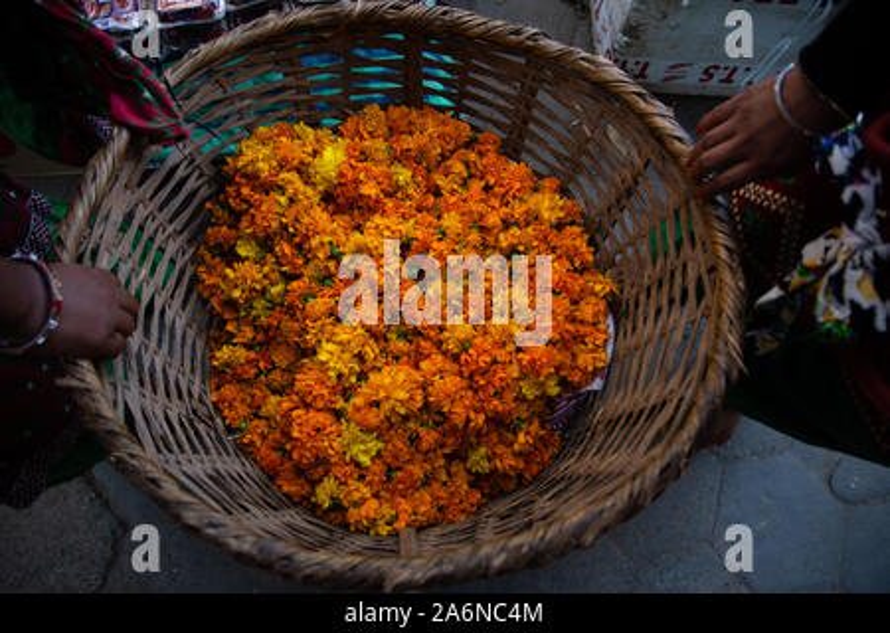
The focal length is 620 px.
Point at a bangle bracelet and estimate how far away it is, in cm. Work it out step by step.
Pixel: (784, 105)
Edges: (780, 74), (803, 135)
Size in the image = √((803 - 780)² + (135 - 74)²) = 65 px
Actual size ≈ 5.4 cm
Distance = focal length · actual size / size in the image = 620 · 5.4 / 65 = 51.5 cm
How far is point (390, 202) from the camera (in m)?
0.708
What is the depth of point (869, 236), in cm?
46.6
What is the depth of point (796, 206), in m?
0.565
